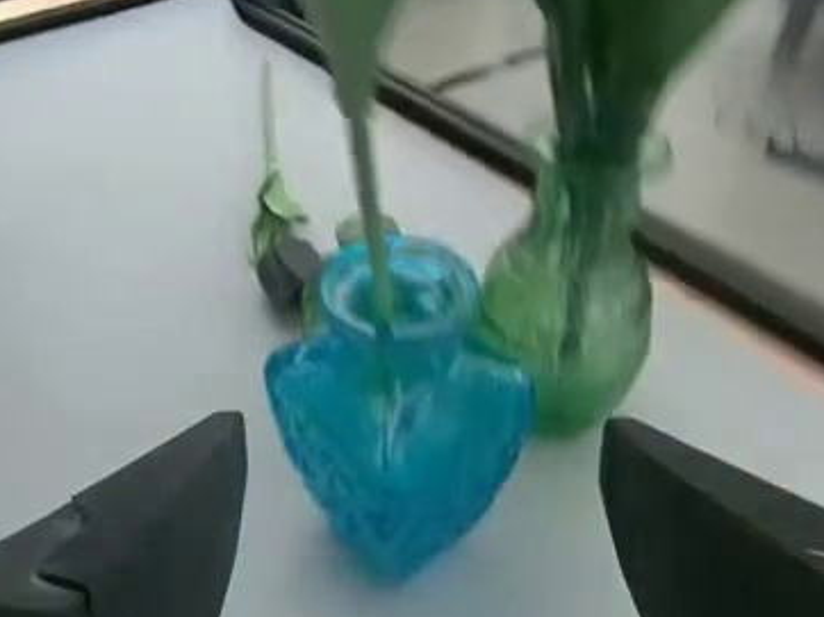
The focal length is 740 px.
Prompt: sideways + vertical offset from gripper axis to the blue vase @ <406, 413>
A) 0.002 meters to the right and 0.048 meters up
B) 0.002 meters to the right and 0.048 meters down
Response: B

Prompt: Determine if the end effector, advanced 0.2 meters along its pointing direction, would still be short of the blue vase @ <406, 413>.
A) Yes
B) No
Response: B

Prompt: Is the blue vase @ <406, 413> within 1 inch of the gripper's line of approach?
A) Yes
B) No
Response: B

